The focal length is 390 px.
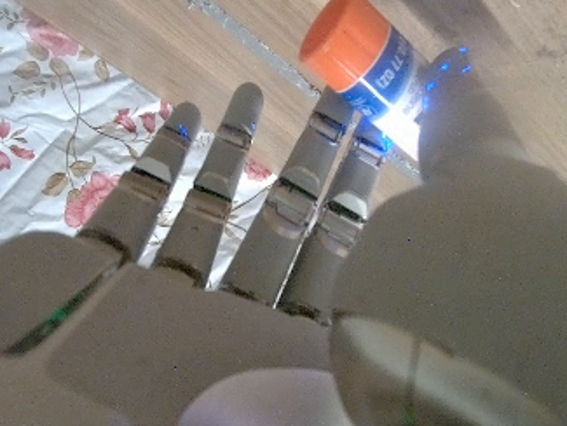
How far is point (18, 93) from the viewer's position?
40.7cm

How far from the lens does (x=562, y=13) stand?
146 mm

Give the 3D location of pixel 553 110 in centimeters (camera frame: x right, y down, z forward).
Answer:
(13.2, -4.7, 19.6)

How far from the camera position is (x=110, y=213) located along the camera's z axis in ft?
0.349

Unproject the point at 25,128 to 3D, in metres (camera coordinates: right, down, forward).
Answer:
(-0.283, -0.086, 0.414)

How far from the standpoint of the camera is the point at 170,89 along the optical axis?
0.427 m

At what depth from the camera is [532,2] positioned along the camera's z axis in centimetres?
14.7

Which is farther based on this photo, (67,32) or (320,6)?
(67,32)

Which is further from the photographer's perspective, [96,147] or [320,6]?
[96,147]

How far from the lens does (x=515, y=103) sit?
0.202 meters

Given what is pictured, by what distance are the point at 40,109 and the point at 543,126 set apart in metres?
0.462

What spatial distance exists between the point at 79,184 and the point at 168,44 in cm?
21.1

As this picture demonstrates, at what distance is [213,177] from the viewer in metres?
0.128

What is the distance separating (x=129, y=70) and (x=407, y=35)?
0.338 meters

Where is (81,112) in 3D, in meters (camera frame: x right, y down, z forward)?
(-0.236, -0.108, 0.441)

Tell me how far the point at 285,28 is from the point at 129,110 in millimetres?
303

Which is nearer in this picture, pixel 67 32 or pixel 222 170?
pixel 222 170

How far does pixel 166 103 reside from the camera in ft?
1.586

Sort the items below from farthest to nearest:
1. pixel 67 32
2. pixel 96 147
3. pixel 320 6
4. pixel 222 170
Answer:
pixel 96 147 > pixel 67 32 > pixel 320 6 > pixel 222 170

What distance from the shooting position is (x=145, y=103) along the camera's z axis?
474 mm

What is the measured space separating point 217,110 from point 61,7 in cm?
16.9

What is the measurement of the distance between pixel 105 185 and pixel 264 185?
21.4 cm

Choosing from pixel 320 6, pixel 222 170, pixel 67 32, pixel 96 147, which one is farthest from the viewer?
pixel 96 147
